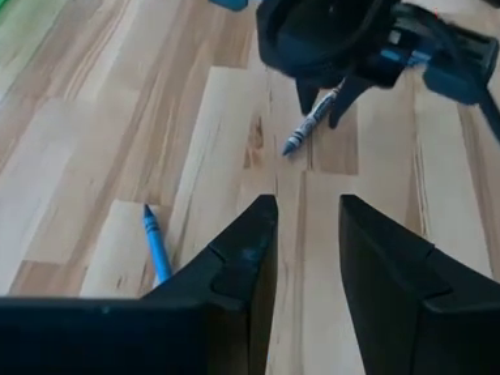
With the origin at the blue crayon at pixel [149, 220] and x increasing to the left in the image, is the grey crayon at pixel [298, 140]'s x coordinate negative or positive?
negative
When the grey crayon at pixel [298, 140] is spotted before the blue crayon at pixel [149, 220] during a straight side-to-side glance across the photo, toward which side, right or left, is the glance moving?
left
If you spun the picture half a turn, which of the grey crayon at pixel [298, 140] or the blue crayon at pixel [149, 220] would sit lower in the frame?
the grey crayon
